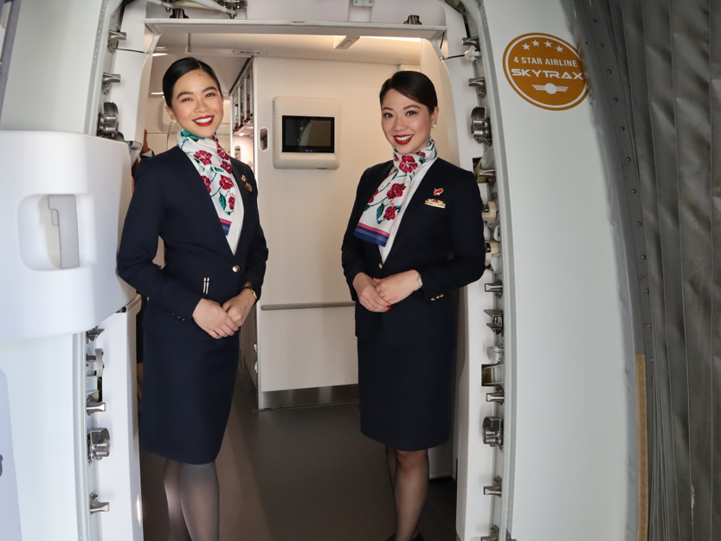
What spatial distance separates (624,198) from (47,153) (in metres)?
1.78

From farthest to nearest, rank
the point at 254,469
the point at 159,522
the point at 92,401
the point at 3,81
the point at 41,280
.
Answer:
the point at 254,469 → the point at 159,522 → the point at 92,401 → the point at 41,280 → the point at 3,81

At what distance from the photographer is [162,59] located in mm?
3977

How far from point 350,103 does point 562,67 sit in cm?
216

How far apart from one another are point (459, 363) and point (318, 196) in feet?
6.41

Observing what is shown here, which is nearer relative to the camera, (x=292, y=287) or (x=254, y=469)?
(x=254, y=469)

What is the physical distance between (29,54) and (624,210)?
1.99m

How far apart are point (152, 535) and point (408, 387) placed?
1.33 metres

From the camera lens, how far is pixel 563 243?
197 cm

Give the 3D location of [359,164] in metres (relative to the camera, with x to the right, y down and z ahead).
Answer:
(-0.01, -0.74, 4.06)

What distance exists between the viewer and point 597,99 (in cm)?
201

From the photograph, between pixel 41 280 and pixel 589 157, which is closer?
pixel 41 280

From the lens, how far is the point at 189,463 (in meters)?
1.97

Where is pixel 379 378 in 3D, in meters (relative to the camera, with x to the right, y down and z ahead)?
(0.07, 0.40, 2.16)

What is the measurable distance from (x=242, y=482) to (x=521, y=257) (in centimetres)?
191

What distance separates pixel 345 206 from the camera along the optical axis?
4.06 meters

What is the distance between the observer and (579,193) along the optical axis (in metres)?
1.99

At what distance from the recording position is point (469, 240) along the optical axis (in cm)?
200

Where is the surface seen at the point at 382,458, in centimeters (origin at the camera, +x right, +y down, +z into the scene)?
(12, 105, 327)

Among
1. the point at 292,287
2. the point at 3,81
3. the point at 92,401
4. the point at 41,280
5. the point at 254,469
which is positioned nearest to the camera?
the point at 3,81

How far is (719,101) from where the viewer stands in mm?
1427

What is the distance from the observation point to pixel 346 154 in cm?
403

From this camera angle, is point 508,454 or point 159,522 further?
point 159,522
